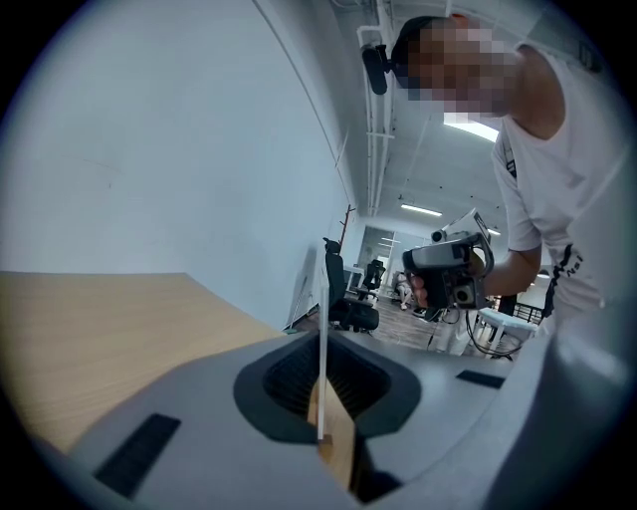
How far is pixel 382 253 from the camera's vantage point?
4539mm

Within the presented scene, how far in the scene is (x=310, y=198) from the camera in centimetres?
136.0

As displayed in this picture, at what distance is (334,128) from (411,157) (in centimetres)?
251.7

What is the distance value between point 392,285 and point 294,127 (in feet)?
14.930

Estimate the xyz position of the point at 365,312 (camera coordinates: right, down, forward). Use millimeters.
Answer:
(491, 593, 1471)

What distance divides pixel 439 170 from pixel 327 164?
3219mm

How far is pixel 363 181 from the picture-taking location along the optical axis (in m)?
3.435

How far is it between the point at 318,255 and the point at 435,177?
3746 millimetres

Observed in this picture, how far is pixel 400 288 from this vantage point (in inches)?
156.77

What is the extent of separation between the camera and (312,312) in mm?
2262

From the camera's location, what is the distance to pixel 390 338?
202.9 cm

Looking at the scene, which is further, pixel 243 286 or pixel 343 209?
pixel 343 209

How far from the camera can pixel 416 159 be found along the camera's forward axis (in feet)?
9.103

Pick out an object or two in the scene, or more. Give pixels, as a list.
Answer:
- white wall (150, 140)
- card (323, 300)

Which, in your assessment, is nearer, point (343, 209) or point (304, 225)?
point (304, 225)

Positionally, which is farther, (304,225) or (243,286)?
(304,225)

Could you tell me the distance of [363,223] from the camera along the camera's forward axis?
472.5 centimetres

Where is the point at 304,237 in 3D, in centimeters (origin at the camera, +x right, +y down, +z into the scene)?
(-14.2, -17.4, 145.2)
